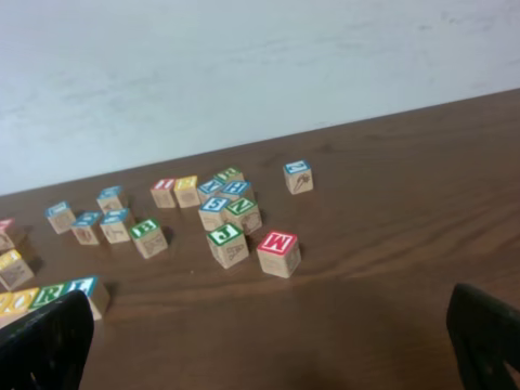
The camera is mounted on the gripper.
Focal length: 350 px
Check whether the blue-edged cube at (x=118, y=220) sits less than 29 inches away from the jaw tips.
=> yes
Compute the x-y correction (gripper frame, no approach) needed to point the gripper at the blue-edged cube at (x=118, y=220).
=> left by 7.0 inches / down by 5.4 inches
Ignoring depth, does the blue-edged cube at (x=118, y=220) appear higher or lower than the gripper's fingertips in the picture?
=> higher
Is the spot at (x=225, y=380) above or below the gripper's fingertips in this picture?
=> below
